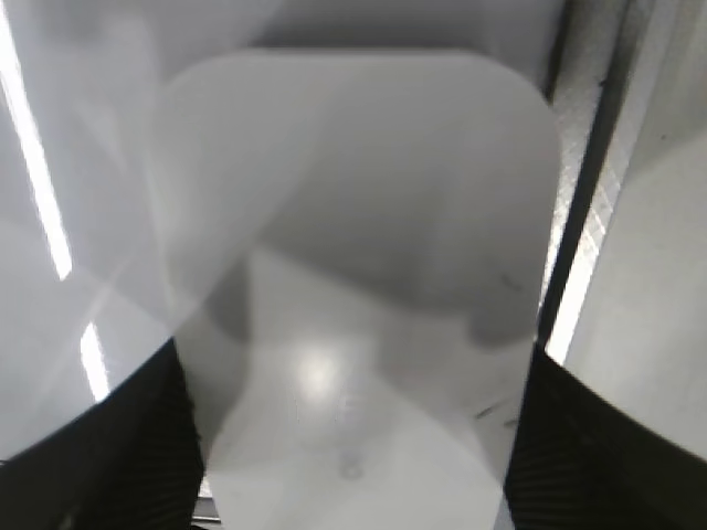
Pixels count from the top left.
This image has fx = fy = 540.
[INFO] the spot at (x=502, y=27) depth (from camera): 97 mm
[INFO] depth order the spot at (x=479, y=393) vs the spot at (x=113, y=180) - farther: the spot at (x=113, y=180)
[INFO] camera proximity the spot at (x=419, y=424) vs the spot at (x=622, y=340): the spot at (x=419, y=424)
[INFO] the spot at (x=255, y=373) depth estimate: 100 mm
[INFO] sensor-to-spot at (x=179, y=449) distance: 98 mm
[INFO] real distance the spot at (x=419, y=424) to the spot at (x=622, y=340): 78 mm
